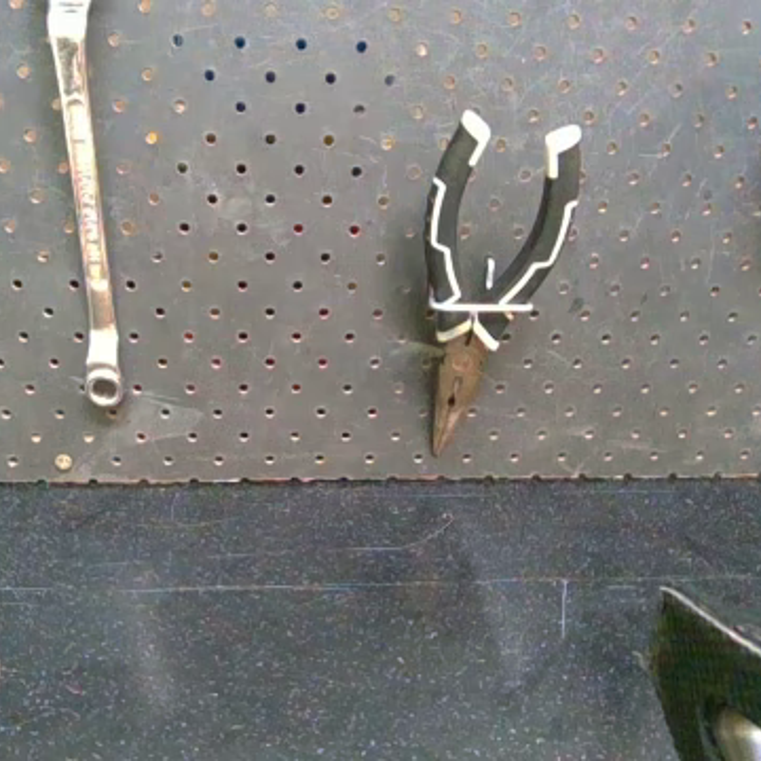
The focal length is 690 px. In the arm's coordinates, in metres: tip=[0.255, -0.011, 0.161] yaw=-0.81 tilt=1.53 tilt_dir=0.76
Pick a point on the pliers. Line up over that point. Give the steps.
Pliers: pixel (476, 309)
Going straight down, the gripper lands: below the image
Offset right in the image ≈ 0.063 m
Offset up in the image ≈ 0.214 m
Image right, in the arm's axes = (cos(yaw), sin(yaw)) = (cos(-0.81), sin(-0.81)) = (0.689, -0.724)
Image up, in the arm's axes = (-sin(yaw), cos(yaw)) = (0.724, 0.689)
Move = offset right × image right + offset up × image up = 0.063 × (0.689, -0.724) + 0.214 × (0.724, 0.689) = (0.198, 0.102) m
New position = tip + move = (0.255, -0.011) + (0.198, 0.102) = (0.453, 0.091) m
Distance to move = √(0.198² + 0.102²) = 0.223 m
Already lined up (within 0.02 m)? 0.223 ≥ 0.02, so no
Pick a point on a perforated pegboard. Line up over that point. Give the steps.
Perforated pegboard: pixel (753, 339)
Going straight down, the gripper lands: below the image
Offset right in the image ≈ 0.215 m
Offset up in the image ≈ 0.259 m
Image right, in the arm's axes = (cos(yaw), sin(yaw)) = (cos(-0.81), sin(-0.81)) = (0.689, -0.724)
Image up, in the arm's axes = (-sin(yaw), cos(yaw)) = (0.724, 0.689)
Move = offset right × image right + offset up × image up = 0.215 × (0.689, -0.724) + 0.259 × (0.724, 0.689) = (0.336, 0.023) m
New position = tip + move = (0.255, -0.011) + (0.336, 0.023) = (0.591, 0.012) m
Distance to move = √(0.336² + 0.023²) = 0.337 m
Already lined up (within 0.02 m)? 0.337 ≥ 0.02, so no
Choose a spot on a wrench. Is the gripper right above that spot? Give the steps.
Wrench: pixel (104, 390)
Going straight down, the gripper lands: below the image
Offset right in the image ≈ -0.107 m
Offset up in the image ≈ 0.217 m
Image right, in the arm's axes = (cos(yaw), sin(yaw)) = (cos(-0.81), sin(-0.81)) = (0.689, -0.724)
Image up, in the arm's axes = (-sin(yaw), cos(yaw)) = (0.724, 0.689)
Move = offset right × image right + offset up × image up = -0.107 × (0.689, -0.724) + 0.217 × (0.724, 0.689) = (0.083, 0.227) m
New position = tip + move = (0.255, -0.011) + (0.083, 0.227) = (0.338, 0.216) m
Distance to move = √(0.083² + 0.227²) = 0.242 m
Lined up (within 0.02 m)? 0.242 ≥ 0.02, so no
